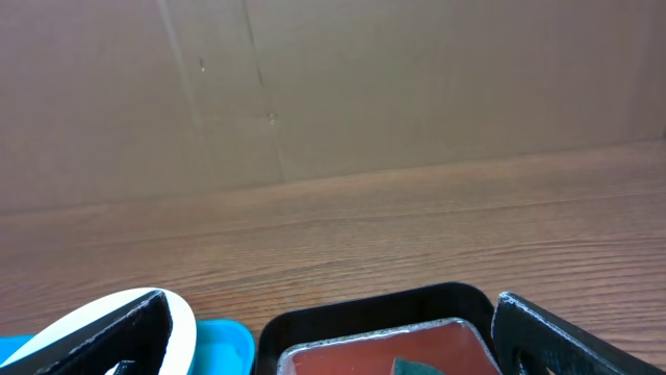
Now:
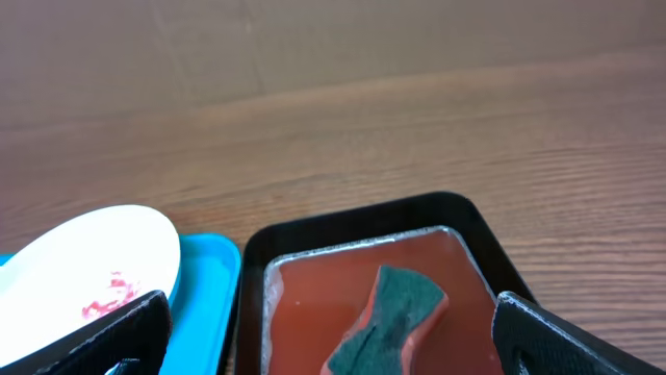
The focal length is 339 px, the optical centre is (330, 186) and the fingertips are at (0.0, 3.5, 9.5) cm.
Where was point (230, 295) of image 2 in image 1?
out of view
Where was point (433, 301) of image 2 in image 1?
out of view
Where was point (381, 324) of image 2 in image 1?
out of view
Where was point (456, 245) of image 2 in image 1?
[471, 338]
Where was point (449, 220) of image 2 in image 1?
[463, 312]
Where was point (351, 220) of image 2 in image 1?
[365, 309]
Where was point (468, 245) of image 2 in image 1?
[484, 339]
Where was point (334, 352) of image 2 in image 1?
out of view
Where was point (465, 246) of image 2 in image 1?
[481, 340]
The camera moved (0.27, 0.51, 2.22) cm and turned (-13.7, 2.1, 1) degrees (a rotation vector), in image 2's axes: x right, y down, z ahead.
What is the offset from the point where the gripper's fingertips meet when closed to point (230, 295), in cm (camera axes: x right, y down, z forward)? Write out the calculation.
In image 1: out of view, so can't triangulate
Depth ≈ 28.0 cm
Right of the camera = (x - centre x) * depth / focal length = (230 - 330) * 28.0 / 339 = -8.3 cm
Down from the camera = (y - centre y) * depth / focal length = (295 - 186) * 28.0 / 339 = 9.0 cm
Offset = (right, down, depth) - fingertips = (-8.3, 9.0, 28.0) - (0.0, 3.5, 9.5) = (-8.3, 5.5, 18.5) cm
If I closed now, would that point be between the fingertips? no
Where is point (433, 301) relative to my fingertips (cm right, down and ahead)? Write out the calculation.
In image 1: out of view, so can't triangulate
Depth ≈ 23.2 cm
Right of the camera = (x - centre x) * depth / focal length = (433 - 330) * 23.2 / 339 = 7.0 cm
Down from the camera = (y - centre y) * depth / focal length = (301 - 186) * 23.2 / 339 = 7.9 cm
Offset = (right, down, depth) - fingertips = (7.0, 7.9, 23.2) - (0.0, 3.5, 9.5) = (7.0, 4.4, 13.7) cm
If I closed now, would that point be between the fingertips? no
